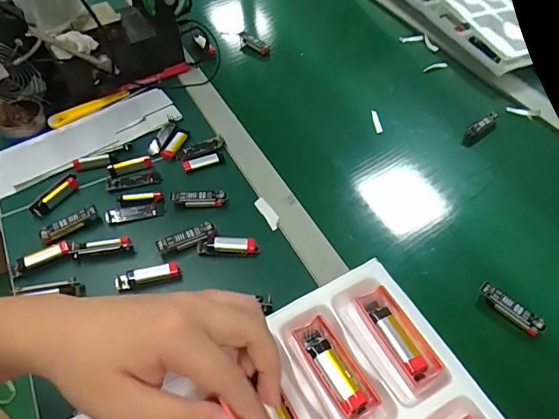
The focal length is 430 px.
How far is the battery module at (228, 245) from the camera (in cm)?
49.7
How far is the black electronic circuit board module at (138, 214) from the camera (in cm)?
52.9
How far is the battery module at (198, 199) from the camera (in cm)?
53.9
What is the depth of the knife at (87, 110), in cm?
64.2
